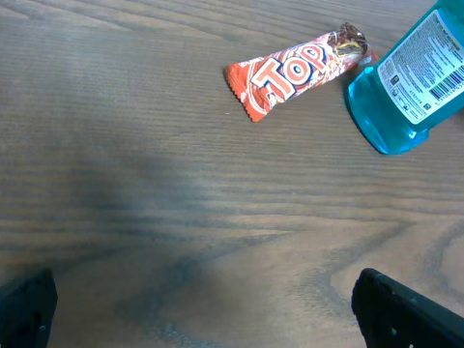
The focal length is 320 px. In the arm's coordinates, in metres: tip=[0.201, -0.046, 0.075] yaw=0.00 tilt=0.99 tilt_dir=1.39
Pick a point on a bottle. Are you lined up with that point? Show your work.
Bottle: at (446, 63)
Going straight down, the gripper lands at: (157, 313)
Offset right in the picture: about 0.168 m
Offset up in the picture: about 0.149 m
Picture right, in the arm's axes = (cos(yaw), sin(yaw)) = (cos(0.00), sin(0.00)) = (1.000, 0.000)
Picture up, in the arm's axes = (-sin(yaw), cos(yaw)) = (0.000, 1.000)
Move = offset right * picture right + offset up * picture up = 0.168 * (1.000, 0.000) + 0.149 * (0.000, 1.000) = (0.168, 0.149) m
New position = tip + move = (0.201, -0.046) + (0.168, 0.149) = (0.369, 0.103) m
Length of the move = sqrt(0.168^2 + 0.149^2) = 0.225 m
Lined up (within 0.02 m)? 0.225 >= 0.02, so no
